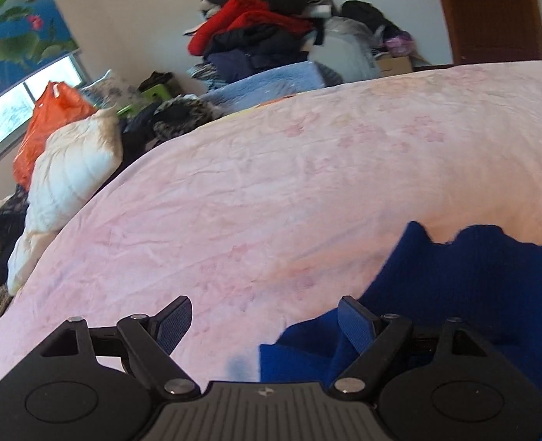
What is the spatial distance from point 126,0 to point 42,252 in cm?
252.2

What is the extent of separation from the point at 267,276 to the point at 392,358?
152 millimetres

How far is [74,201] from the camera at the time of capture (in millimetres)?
534

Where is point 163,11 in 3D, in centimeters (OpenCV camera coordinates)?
(-87.7, -175.4, 183.8)

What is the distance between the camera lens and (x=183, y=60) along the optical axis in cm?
215.8

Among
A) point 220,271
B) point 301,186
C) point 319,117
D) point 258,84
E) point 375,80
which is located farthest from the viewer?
point 258,84

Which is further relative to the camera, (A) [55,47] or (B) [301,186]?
(A) [55,47]

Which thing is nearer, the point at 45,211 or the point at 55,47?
the point at 45,211

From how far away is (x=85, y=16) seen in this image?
5.631ft

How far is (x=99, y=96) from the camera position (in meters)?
1.672

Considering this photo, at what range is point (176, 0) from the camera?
175.7 cm

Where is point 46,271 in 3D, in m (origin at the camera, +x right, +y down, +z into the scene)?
(-0.394, 0.085, 0.393)

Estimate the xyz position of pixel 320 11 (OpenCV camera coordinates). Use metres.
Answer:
(0.292, -1.216, 1.356)

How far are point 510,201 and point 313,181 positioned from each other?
0.613 ft

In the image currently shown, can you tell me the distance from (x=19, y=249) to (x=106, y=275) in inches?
17.03

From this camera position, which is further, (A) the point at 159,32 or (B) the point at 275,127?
(A) the point at 159,32

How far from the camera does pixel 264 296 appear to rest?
0.661ft

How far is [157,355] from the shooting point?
0.071 metres

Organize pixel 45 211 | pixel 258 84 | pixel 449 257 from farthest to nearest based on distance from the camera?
pixel 258 84
pixel 45 211
pixel 449 257

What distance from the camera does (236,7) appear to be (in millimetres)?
1203

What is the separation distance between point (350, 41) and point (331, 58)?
0.516 feet

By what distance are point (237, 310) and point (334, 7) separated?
204.0 centimetres

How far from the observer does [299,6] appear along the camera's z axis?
4.326 feet
